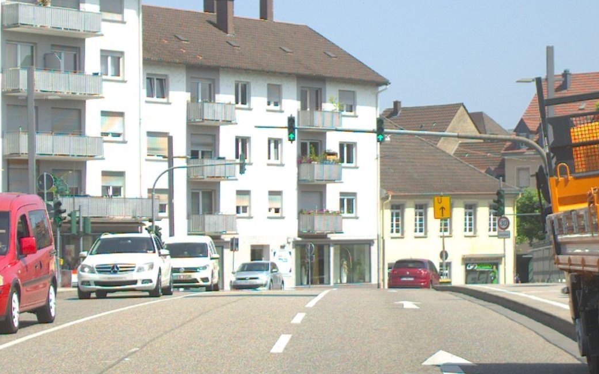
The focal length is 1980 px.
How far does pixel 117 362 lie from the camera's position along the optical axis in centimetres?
1849

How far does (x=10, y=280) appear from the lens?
23.8 meters

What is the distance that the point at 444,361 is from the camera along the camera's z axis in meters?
18.7

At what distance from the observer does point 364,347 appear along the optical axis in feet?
68.2

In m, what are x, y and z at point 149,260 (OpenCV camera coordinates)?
(-3.23, 1.57, 42.60)

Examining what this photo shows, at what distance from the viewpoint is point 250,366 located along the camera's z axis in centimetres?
1791

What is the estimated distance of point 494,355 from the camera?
19.8 m

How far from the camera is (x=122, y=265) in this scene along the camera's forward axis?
140 feet

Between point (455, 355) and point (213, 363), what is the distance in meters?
2.64

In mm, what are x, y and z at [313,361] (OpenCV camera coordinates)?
(134, 1639, 18711)

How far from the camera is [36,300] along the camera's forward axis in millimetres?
24091

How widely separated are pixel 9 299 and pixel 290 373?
729 cm

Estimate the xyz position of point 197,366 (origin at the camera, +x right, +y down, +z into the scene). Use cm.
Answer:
(-92, 161, 1782)

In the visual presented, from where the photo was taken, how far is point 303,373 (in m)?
17.2
